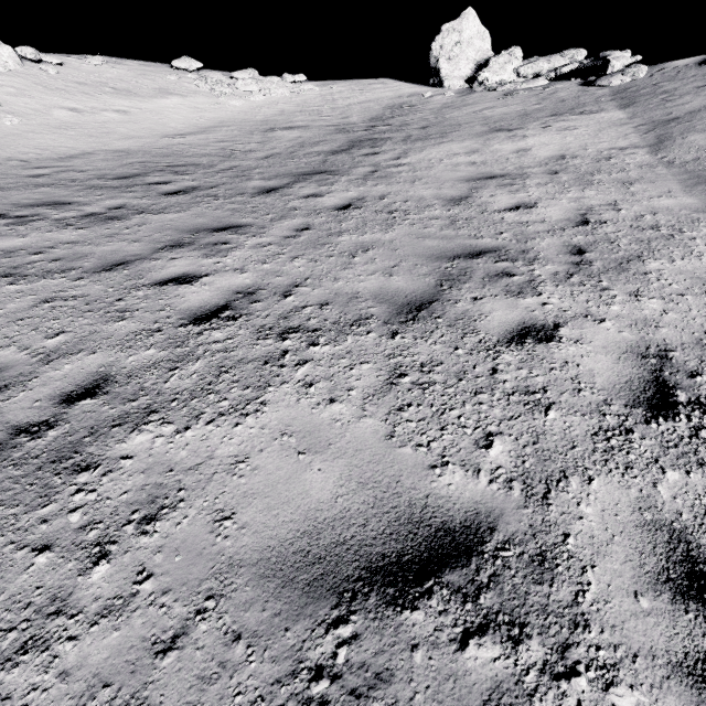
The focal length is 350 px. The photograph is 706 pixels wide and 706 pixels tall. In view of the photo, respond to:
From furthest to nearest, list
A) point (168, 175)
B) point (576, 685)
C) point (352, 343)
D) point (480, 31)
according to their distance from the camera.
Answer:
point (480, 31)
point (168, 175)
point (352, 343)
point (576, 685)

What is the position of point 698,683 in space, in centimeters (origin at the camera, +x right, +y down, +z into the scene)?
(145, 138, 148)

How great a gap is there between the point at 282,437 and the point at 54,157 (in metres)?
13.6

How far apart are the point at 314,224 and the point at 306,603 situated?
561 cm

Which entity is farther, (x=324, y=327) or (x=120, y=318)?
(x=120, y=318)

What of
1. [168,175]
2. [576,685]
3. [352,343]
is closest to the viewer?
[576,685]

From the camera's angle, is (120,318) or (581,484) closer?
(581,484)

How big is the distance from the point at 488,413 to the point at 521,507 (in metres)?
0.72

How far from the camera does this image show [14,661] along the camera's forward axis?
154 cm

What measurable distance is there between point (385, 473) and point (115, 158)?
519 inches

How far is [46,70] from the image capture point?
15875 millimetres

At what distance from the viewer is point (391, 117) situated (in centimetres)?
1474

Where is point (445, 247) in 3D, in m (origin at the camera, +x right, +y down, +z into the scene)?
(1.33, -1.52, 5.09)

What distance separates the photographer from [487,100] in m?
14.6

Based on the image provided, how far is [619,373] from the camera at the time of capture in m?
2.91

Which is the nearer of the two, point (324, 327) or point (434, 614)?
point (434, 614)

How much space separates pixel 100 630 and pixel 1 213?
824 cm

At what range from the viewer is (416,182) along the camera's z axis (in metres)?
7.92

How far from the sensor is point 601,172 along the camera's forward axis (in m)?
7.57

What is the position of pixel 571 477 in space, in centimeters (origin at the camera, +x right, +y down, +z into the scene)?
(137, 78, 221)

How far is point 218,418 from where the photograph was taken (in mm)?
2619

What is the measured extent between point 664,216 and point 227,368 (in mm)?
7035

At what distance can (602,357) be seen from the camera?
10.1ft
